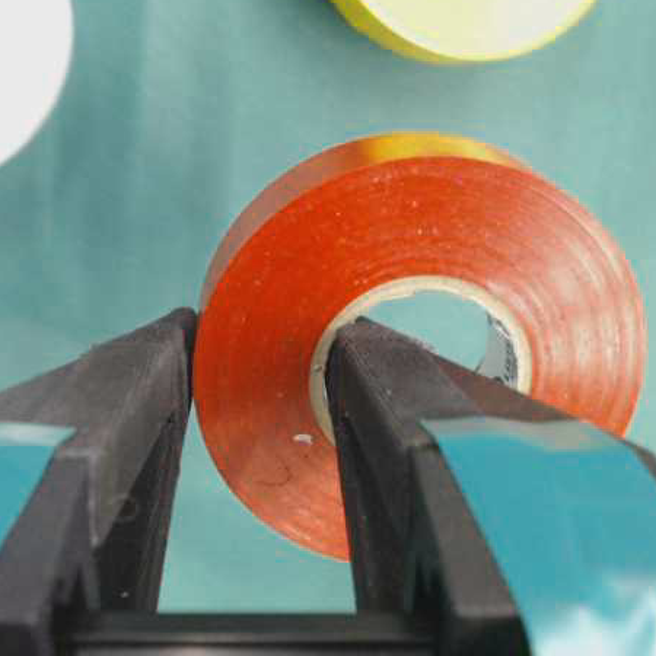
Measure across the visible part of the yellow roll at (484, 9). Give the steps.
True size ≈ 6.1 cm
Endpoints: (338, 9), (588, 9)
Size in pixels = 588 - 338 = 250 px
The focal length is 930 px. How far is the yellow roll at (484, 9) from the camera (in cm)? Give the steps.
Depth = focal length · true size / size in pixels = 930 · 6.1 / 250 = 22.7 cm
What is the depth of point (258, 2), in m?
0.23
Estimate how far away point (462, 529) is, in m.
0.07
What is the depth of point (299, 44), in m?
0.23
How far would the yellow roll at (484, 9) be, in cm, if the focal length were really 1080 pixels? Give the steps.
Depth = focal length · true size / size in pixels = 1080 · 6.1 / 250 = 26.4 cm
